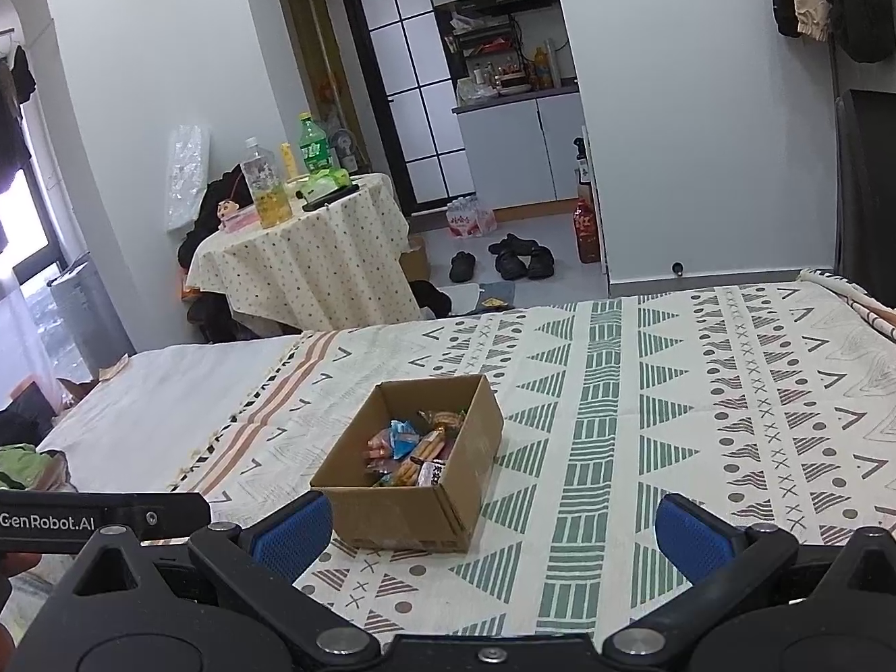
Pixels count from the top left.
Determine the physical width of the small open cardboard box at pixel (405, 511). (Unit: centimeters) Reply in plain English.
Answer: The width of the small open cardboard box at pixel (405, 511) is 18.2 centimeters.
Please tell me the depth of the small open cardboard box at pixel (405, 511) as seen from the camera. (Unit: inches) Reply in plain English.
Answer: From the viewpoint of this photo, the small open cardboard box at pixel (405, 511) is 17.9 inches away.
